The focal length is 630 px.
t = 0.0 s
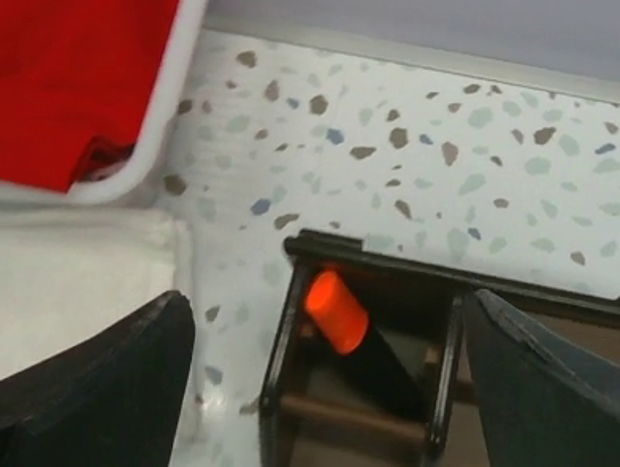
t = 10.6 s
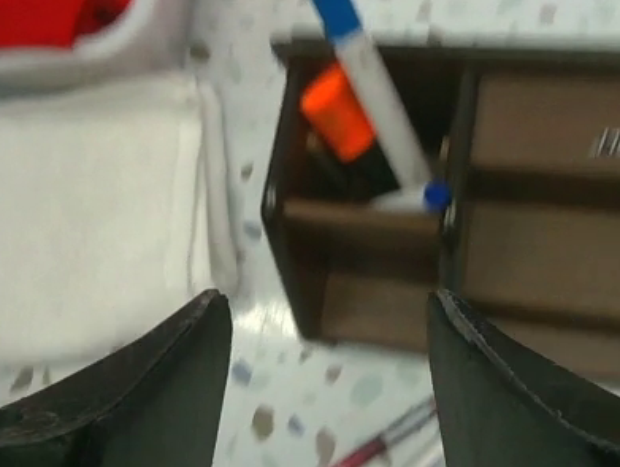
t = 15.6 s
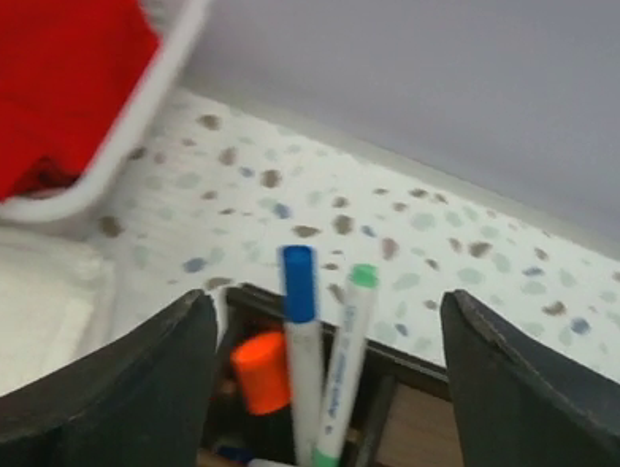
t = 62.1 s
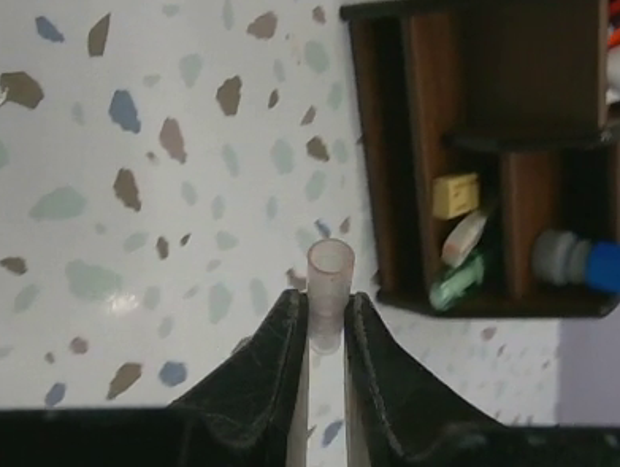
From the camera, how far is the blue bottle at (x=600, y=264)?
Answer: 34.4 centimetres
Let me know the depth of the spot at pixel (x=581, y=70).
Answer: 31.1 centimetres
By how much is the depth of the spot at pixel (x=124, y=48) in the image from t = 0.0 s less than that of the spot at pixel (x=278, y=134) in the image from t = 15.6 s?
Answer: 8.8 centimetres
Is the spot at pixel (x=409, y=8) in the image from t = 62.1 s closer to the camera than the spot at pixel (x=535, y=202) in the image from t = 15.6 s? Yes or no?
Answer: Yes
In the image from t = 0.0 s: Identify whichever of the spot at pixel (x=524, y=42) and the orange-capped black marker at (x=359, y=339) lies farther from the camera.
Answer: The spot at pixel (x=524, y=42)
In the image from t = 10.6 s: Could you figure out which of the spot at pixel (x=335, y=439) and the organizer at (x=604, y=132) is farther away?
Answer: The spot at pixel (x=335, y=439)
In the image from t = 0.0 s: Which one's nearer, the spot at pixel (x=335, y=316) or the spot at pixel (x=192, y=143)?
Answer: The spot at pixel (x=335, y=316)
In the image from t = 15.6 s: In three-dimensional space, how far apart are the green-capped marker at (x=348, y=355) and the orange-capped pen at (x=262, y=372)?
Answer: 4.2 centimetres
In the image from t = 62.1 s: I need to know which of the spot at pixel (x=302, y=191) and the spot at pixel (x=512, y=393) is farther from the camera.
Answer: The spot at pixel (x=512, y=393)
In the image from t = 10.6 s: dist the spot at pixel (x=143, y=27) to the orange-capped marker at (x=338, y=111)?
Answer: 15.2 centimetres
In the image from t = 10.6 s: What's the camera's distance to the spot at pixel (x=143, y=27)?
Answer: 35.8 centimetres
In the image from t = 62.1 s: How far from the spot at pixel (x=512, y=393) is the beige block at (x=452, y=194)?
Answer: 33.1 centimetres
